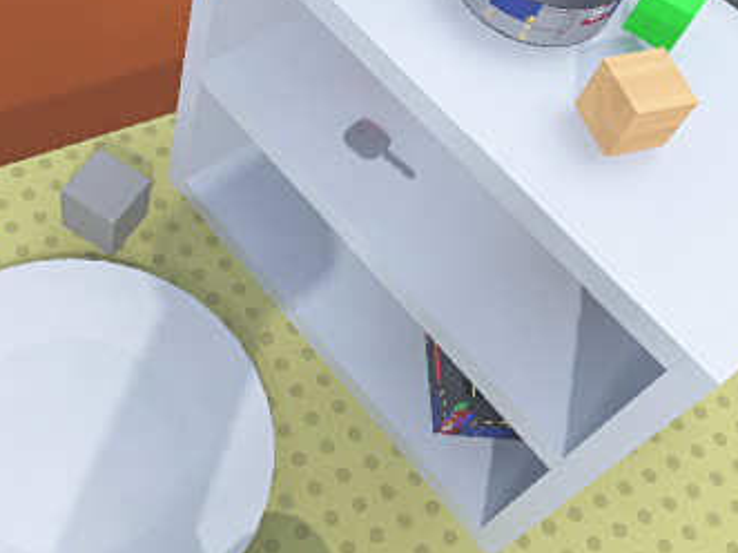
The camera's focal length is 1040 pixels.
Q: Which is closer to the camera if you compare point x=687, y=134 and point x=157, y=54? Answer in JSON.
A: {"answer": "point x=687, y=134"}
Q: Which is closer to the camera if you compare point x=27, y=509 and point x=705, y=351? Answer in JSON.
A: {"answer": "point x=705, y=351"}
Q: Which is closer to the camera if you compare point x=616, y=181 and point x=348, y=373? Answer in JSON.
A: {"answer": "point x=616, y=181"}
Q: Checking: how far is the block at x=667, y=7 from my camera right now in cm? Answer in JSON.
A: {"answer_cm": 54.5}
